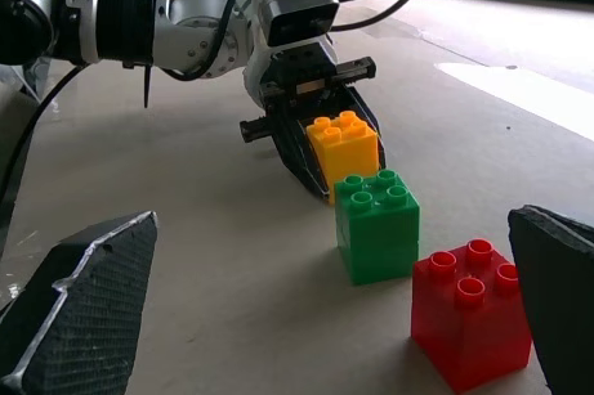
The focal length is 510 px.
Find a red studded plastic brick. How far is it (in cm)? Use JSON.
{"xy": [469, 323], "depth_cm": 16.2}
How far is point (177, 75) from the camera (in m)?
0.399
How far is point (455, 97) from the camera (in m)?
0.392
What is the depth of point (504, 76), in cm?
41.7
